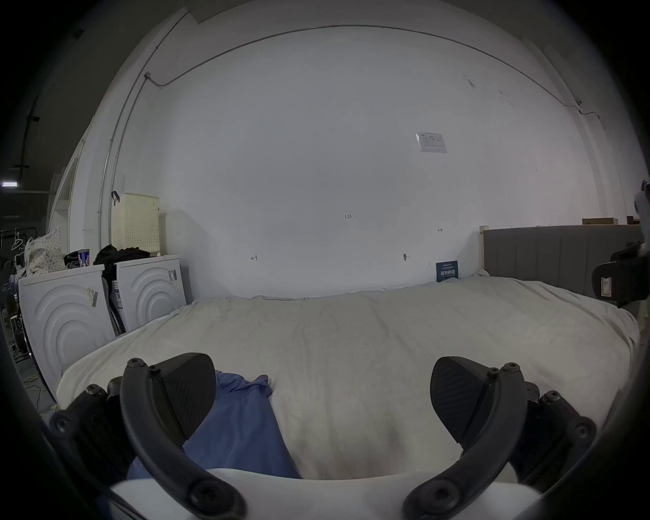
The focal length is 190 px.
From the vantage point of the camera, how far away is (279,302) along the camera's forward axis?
103.2 cm

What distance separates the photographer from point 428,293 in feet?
2.880

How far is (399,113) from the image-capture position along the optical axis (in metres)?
1.070

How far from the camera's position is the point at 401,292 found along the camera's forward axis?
3.253 feet

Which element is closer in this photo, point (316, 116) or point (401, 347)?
point (401, 347)

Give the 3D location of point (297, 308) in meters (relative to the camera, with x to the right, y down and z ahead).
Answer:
(-0.137, 0.231, 0.910)

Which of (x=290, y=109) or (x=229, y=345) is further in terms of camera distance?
(x=290, y=109)

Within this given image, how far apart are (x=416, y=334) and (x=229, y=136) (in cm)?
170.5

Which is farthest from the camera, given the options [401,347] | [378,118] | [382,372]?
[378,118]

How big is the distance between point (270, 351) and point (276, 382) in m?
0.146

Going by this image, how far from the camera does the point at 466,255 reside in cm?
112.5

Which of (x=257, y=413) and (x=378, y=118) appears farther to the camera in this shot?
(x=378, y=118)

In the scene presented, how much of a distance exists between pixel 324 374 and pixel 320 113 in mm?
1500

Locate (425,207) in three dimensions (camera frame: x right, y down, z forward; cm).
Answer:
(66.0, -35.3, 112.7)

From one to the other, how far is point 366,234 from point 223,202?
1.029 metres

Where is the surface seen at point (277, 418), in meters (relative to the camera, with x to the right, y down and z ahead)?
(-0.087, 0.283, 0.264)

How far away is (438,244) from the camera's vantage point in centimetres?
114.0

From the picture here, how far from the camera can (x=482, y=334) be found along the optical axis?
1.339 ft

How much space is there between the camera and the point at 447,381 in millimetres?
66

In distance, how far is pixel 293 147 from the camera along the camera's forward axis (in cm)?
115.9

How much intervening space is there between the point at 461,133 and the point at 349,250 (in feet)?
4.313

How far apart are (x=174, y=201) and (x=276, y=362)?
1630mm

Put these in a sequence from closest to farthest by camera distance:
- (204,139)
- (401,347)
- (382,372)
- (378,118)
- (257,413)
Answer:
1. (257,413)
2. (382,372)
3. (401,347)
4. (378,118)
5. (204,139)
